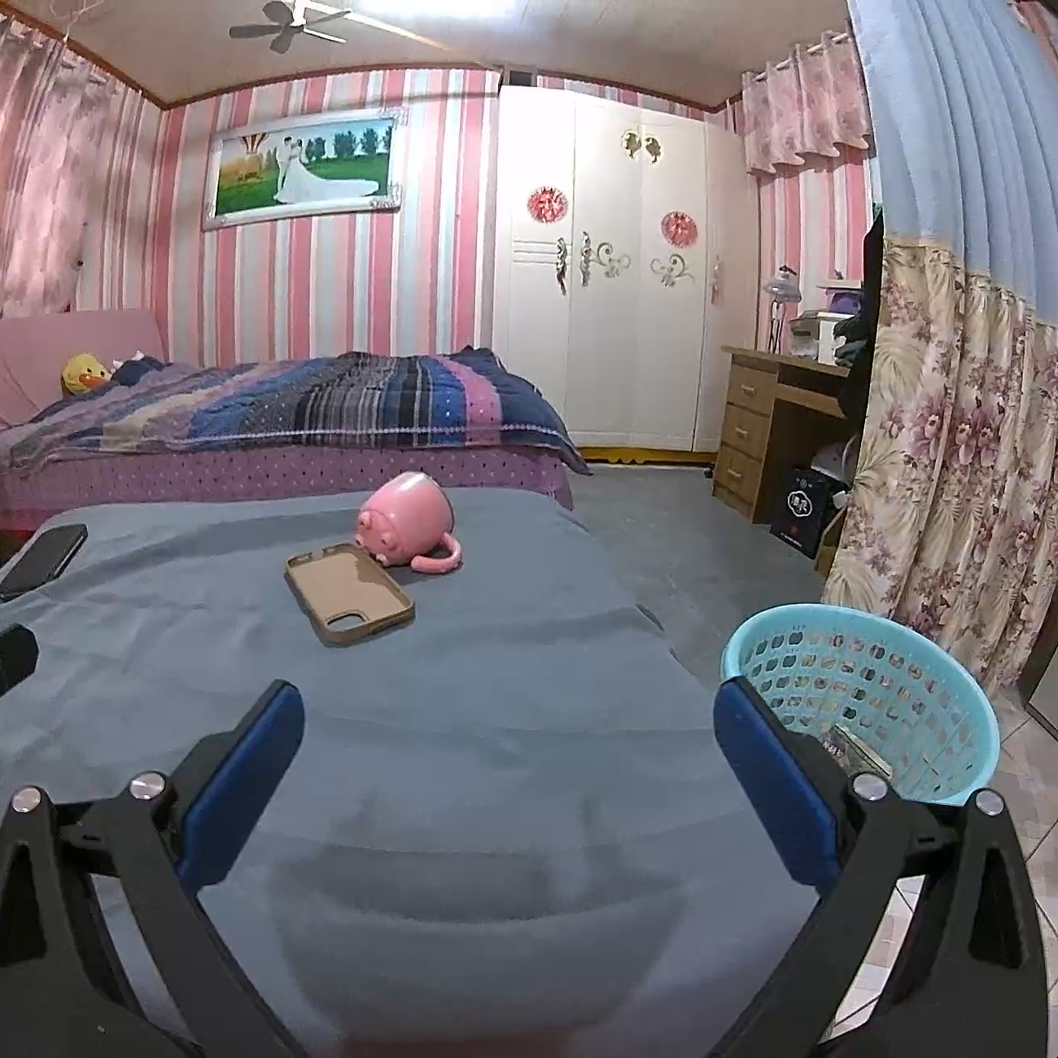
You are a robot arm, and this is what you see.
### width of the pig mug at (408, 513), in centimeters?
9.5 cm

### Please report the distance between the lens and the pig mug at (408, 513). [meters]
0.444 m

